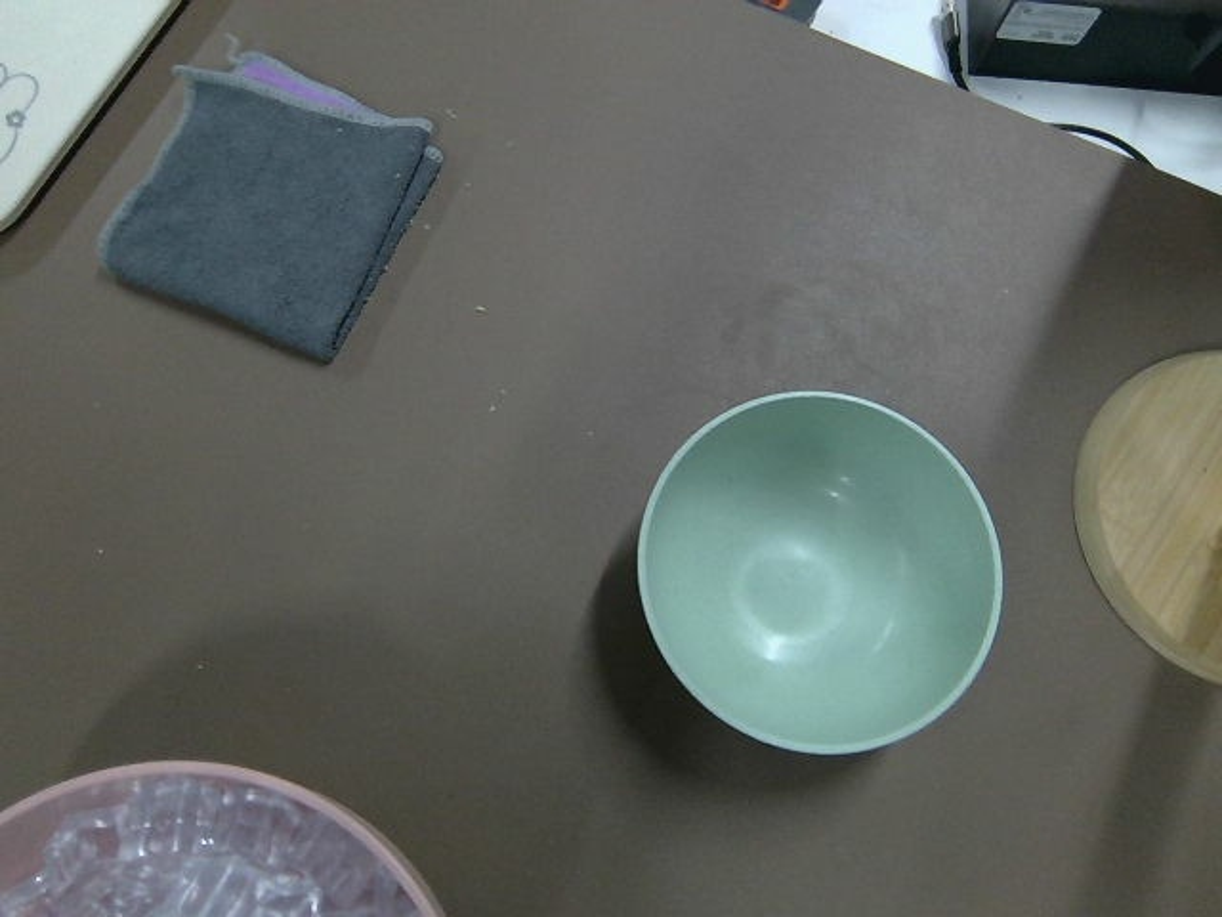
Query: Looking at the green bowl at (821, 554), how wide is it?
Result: 13.4 cm
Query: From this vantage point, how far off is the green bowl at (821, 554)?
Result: 37.4 cm
